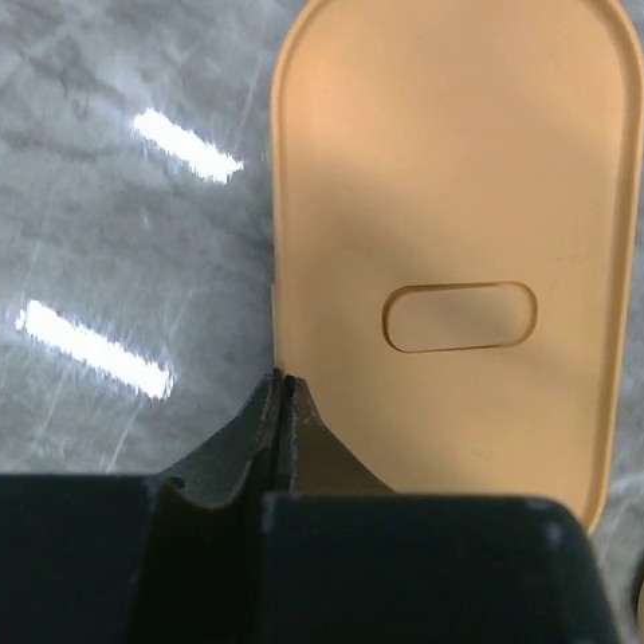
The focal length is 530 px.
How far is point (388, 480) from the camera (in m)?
0.17
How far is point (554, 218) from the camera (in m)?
0.15
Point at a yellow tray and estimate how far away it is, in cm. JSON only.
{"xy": [460, 137], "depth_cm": 14.8}
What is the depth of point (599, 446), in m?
0.17
